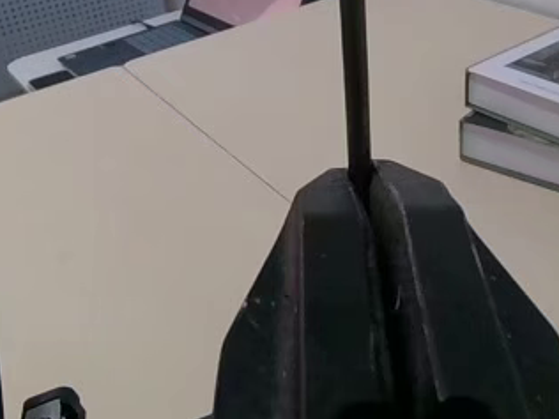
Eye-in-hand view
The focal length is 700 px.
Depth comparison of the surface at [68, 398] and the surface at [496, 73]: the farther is the surface at [496, 73].
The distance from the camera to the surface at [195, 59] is 28 in.
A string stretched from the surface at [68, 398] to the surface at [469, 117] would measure 15 in.
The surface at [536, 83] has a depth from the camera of 18 in.
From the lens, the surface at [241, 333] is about 3 in away.
